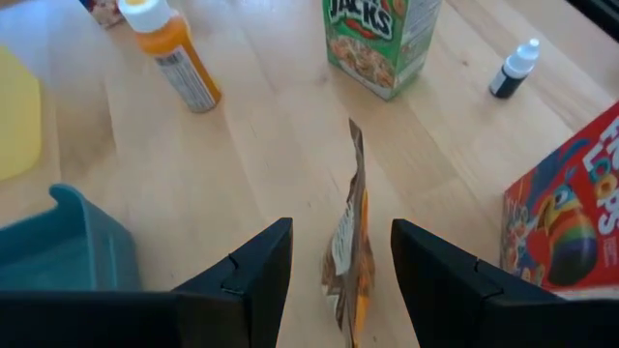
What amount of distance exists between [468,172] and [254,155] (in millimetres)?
160

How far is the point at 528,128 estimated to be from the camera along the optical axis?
236 mm

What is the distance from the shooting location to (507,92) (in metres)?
0.241

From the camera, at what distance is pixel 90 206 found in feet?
0.584

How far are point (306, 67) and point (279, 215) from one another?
0.451 feet

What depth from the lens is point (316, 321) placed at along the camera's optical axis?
194 millimetres

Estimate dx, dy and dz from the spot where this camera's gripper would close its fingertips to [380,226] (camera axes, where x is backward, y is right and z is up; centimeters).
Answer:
(-10.5, 3.7, -1.5)

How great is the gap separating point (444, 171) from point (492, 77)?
10.0 centimetres

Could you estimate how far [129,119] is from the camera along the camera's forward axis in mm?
272

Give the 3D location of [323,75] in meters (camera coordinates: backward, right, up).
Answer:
(-0.273, 0.010, 0.088)

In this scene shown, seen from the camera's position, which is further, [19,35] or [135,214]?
[19,35]

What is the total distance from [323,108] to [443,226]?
129mm

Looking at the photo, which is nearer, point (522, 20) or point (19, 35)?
point (522, 20)

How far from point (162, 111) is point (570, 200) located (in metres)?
0.290

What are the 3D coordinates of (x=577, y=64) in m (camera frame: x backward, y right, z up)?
(-0.256, 0.220, 0.093)

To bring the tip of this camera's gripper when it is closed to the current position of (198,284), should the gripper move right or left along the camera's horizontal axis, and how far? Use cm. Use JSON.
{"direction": "left", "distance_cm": 3.2}

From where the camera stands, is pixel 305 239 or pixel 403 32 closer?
pixel 403 32

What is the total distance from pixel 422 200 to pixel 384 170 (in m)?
0.034

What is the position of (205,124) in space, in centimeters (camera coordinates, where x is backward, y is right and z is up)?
(-26.3, -9.0, 4.5)

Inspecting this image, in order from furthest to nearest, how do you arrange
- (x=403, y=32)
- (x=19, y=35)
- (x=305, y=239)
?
(x=19, y=35) > (x=305, y=239) > (x=403, y=32)

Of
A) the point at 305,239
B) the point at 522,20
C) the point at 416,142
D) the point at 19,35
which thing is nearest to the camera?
the point at 305,239

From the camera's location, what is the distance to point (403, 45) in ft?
0.663

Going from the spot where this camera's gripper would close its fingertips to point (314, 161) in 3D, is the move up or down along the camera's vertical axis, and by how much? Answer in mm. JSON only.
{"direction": "up", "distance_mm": 31}

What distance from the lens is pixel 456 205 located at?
21.6 cm

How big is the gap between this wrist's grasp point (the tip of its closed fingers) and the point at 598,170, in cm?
11.1

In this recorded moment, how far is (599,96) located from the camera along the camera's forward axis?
0.795 feet

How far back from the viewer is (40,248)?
0.218m
